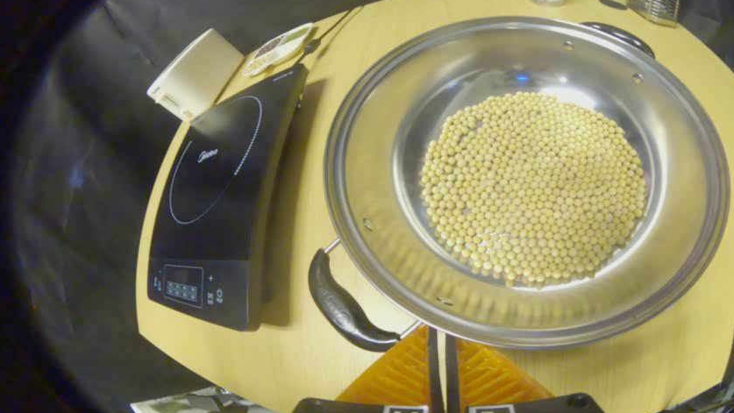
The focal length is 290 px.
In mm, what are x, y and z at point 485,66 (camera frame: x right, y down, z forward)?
(103, -154, 219)

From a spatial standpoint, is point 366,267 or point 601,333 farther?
point 366,267

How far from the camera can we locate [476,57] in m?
0.217

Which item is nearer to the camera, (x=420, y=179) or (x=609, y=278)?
(x=609, y=278)

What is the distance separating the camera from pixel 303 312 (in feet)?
0.826

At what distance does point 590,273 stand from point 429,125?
193mm

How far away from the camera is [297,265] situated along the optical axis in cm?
27.4

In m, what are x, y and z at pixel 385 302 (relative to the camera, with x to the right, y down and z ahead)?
(0.012, 0.089, 0.221)

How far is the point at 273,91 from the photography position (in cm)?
33.5

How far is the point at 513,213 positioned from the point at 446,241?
0.055 m

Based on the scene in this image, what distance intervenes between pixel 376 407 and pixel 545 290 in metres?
0.146

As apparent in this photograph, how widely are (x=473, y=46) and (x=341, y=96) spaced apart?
191 mm

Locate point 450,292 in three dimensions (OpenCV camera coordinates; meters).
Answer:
(0.050, 0.061, 0.161)

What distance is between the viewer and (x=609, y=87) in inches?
6.19

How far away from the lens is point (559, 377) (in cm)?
13.2

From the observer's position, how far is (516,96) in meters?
0.213

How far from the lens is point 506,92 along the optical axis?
219mm

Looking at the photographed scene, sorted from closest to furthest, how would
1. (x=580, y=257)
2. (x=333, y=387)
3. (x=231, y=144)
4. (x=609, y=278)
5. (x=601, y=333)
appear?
(x=601, y=333)
(x=609, y=278)
(x=580, y=257)
(x=333, y=387)
(x=231, y=144)

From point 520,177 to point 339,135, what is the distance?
144 mm

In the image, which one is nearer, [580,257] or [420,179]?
[580,257]

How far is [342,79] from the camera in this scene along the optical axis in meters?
0.370

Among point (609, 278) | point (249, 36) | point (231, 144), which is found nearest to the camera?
point (609, 278)

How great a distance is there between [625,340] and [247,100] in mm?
521
